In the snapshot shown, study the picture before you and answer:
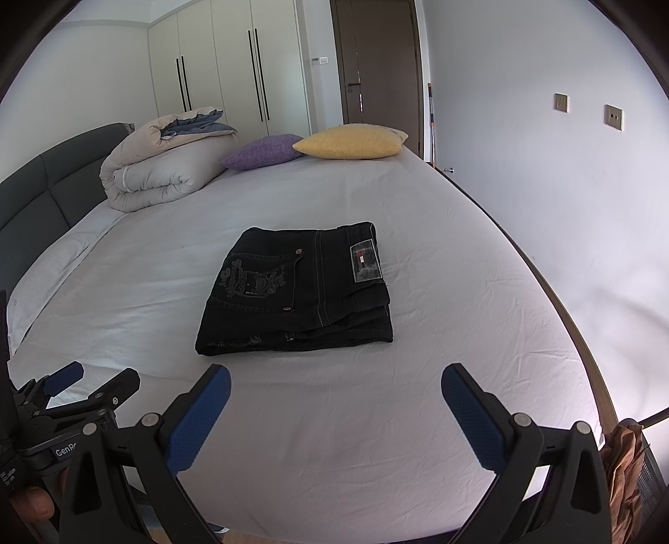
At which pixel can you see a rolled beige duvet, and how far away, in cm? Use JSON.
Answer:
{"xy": [163, 168], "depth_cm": 86.8}

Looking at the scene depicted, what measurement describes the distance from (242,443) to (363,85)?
3464 mm

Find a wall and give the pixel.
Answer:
(565, 188)

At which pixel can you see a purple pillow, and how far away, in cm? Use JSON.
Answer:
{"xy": [261, 151], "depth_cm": 98.6}

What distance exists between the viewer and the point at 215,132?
106.6 cm

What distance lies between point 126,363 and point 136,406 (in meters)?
0.092

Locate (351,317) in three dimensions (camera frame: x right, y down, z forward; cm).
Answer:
(1.6, 2.8, 27.4)

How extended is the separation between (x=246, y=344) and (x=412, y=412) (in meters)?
0.184

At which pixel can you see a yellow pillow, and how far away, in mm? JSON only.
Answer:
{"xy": [351, 142], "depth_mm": 873}

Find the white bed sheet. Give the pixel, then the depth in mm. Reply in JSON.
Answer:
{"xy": [439, 272], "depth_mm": 367}

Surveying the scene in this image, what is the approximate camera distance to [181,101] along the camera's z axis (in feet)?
6.139

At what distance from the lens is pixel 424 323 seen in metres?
0.298

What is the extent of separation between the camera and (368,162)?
0.872m

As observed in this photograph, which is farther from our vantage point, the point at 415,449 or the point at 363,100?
the point at 363,100

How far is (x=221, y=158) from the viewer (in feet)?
3.550

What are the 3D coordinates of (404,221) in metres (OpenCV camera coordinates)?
(0.135, -0.139, 0.492)

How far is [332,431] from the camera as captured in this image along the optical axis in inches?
8.38

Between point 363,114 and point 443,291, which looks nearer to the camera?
point 443,291

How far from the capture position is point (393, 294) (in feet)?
1.118

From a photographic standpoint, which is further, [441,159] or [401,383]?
[441,159]

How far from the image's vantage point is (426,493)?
0.157 metres

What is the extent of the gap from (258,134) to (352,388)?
8.934 feet
